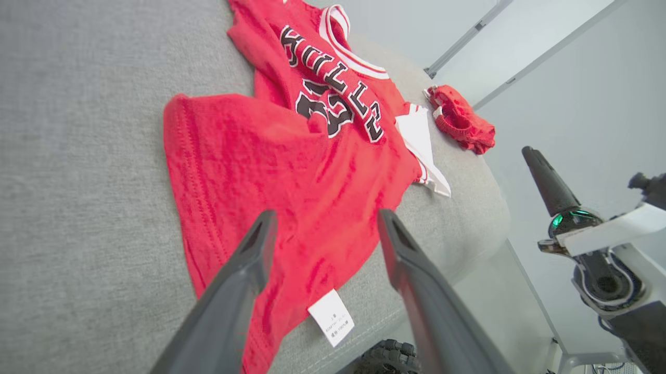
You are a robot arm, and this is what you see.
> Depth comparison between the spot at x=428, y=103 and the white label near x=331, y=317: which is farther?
The spot at x=428, y=103.
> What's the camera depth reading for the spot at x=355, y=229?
219 millimeters.
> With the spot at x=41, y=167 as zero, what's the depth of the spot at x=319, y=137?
71 millimeters.
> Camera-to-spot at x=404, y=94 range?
453 millimeters.
